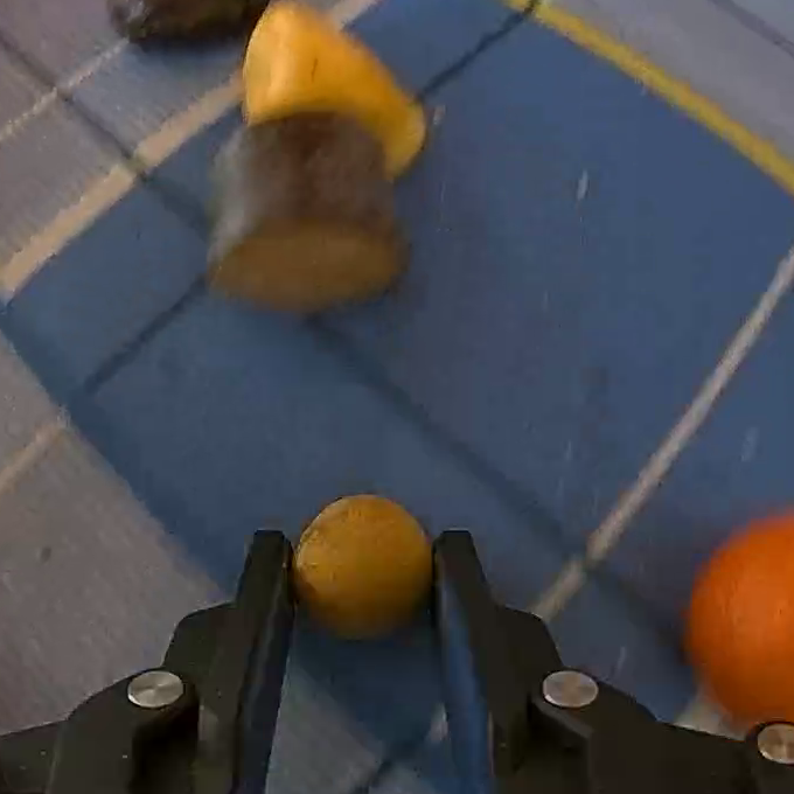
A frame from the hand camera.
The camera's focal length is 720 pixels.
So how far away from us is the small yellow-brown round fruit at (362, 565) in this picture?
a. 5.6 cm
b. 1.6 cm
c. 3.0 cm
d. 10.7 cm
d.
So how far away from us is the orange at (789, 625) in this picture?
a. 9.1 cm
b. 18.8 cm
a.
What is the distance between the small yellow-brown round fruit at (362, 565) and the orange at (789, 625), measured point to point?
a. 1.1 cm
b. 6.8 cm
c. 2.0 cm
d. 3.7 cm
b.
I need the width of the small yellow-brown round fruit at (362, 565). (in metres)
0.023 m
